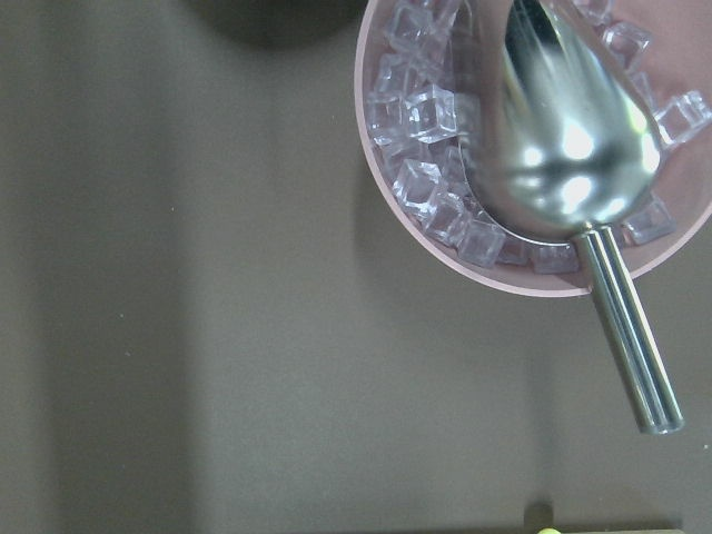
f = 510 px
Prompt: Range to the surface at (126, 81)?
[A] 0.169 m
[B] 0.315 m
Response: B

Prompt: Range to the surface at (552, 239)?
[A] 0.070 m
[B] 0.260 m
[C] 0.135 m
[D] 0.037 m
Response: B

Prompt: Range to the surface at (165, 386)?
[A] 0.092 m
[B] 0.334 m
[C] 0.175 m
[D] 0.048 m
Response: B

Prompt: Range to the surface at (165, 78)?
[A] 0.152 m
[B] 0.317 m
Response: B

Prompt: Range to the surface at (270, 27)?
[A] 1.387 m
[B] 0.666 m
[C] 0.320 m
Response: C

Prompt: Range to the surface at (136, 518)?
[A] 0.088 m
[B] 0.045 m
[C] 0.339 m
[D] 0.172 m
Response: C

